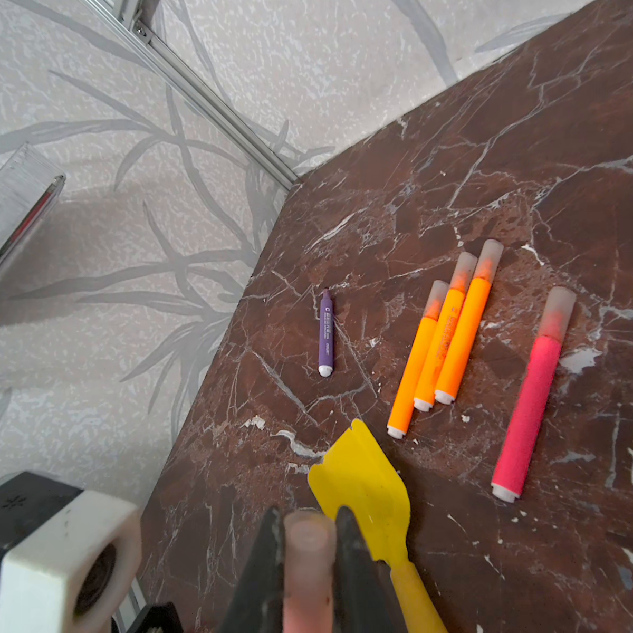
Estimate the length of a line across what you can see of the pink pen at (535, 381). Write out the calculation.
Physical size ≈ 13.4 cm
Endpoints: (503, 500), (561, 287)
Size in the image = √((561 − 503)² + (500 − 287)²) = 221 px
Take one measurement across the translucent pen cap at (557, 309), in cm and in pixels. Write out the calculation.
Physical size ≈ 3.4 cm
Endpoints: (549, 337), (564, 287)
Size in the image = √((564 − 549)² + (337 − 287)²) = 52 px
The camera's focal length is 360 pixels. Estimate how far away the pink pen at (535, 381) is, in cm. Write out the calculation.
Distance = focal length × physical size / size in the image = 360 × 13.4 / 221 = 21.8 cm
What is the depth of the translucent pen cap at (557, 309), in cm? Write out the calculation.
Distance = focal length × physical size / size in the image = 360 × 3.4 / 52 = 23.5 cm
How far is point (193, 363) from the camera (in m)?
0.693
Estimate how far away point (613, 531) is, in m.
0.177
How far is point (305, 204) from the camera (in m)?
0.668
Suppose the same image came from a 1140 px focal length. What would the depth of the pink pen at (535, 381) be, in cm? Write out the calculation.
Distance = focal length × physical size / size in the image = 1140 × 13.4 / 221 = 69.1 cm
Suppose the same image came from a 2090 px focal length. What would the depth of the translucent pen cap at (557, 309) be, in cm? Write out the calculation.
Distance = focal length × physical size / size in the image = 2090 × 3.4 / 52 = 136.7 cm
